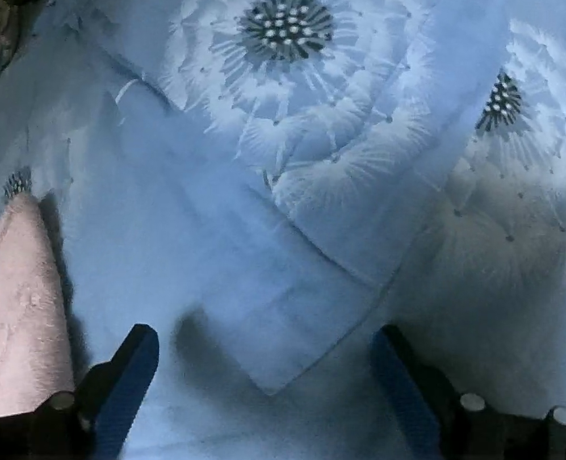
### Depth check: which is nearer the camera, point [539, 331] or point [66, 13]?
point [539, 331]

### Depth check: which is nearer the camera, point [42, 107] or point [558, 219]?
point [558, 219]

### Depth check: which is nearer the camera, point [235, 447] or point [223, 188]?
point [235, 447]

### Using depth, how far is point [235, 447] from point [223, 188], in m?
0.099 metres

